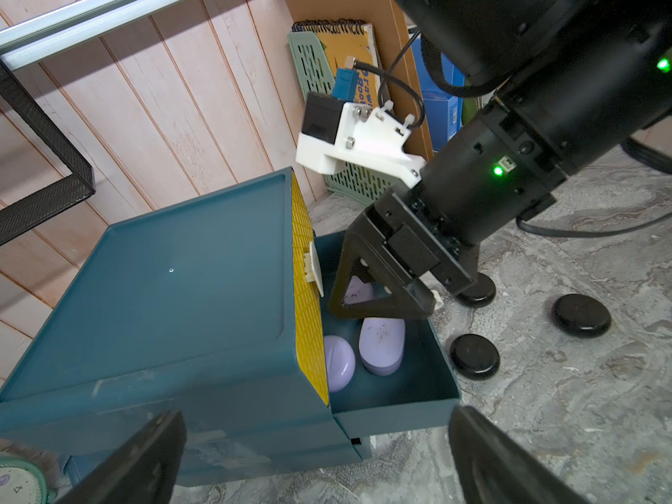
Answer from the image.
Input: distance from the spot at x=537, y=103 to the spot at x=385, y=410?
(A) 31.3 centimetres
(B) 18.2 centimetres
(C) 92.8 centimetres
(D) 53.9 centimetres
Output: (B)
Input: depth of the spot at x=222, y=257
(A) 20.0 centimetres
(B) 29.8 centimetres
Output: (A)
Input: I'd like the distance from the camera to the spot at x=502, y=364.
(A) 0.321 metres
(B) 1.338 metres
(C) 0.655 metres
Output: (A)
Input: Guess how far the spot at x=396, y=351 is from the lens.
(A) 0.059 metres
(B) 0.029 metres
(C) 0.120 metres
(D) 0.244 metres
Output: (D)
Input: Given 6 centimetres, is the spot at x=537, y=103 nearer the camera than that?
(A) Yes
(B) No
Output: (B)
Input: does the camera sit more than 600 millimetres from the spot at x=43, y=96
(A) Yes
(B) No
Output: (B)
